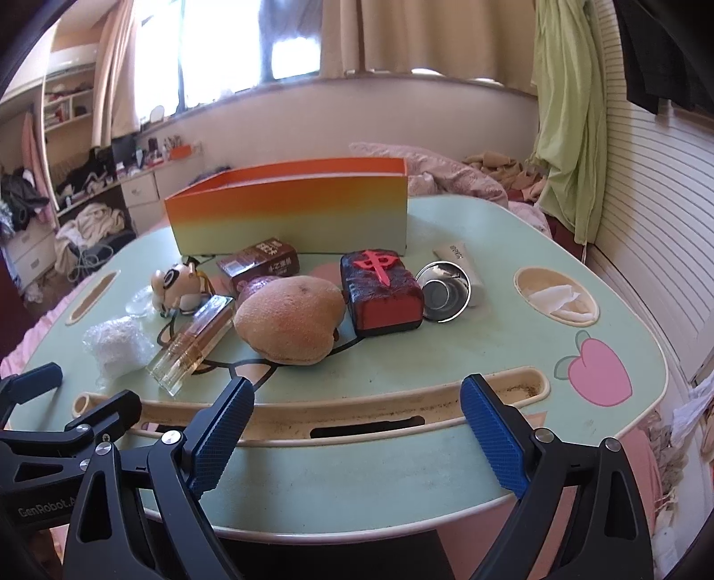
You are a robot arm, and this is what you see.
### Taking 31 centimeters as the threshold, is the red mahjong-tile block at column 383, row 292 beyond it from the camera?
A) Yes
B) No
B

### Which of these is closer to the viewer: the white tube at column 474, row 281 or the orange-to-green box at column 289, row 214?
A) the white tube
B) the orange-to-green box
A

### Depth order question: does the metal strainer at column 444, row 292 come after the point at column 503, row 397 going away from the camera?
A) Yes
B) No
A

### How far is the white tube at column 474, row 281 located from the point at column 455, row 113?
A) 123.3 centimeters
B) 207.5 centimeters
A

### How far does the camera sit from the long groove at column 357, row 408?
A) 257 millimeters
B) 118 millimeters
B

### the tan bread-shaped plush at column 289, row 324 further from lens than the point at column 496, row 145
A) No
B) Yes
A

